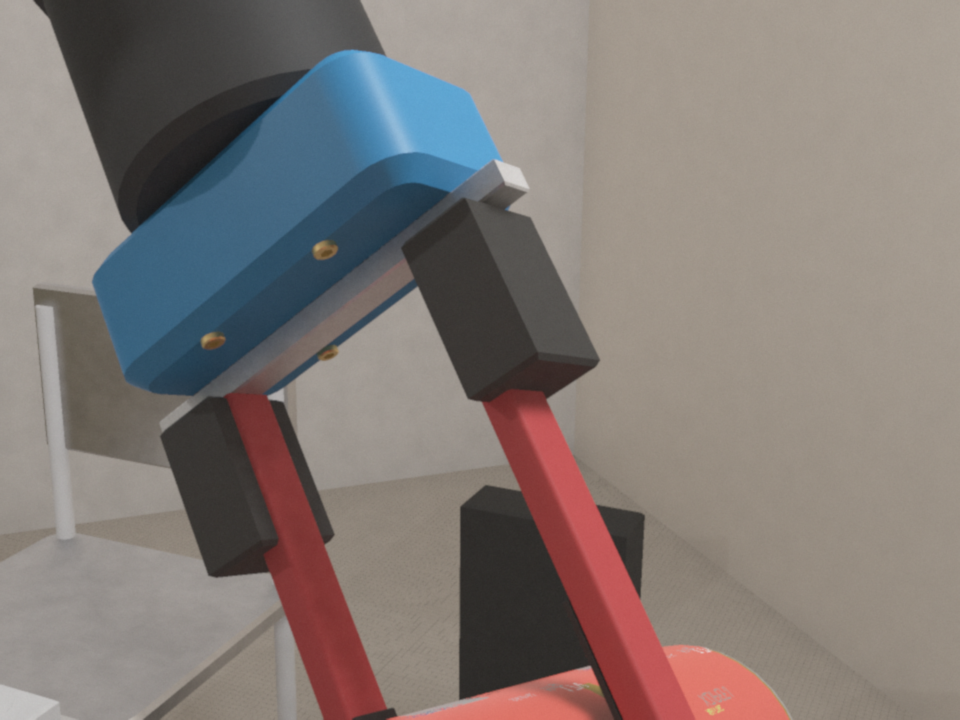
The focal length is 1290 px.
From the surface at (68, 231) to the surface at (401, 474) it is 1.1 meters.
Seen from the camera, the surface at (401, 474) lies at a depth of 3.4 meters.
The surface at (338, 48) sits 0.3 meters from the camera.
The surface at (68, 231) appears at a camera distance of 2.9 meters.
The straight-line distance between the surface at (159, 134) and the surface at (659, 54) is 2.8 meters.
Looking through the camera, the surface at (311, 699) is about 2.4 meters away.
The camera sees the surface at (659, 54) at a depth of 2.9 meters.
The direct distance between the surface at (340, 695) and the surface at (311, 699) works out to 2.2 meters.
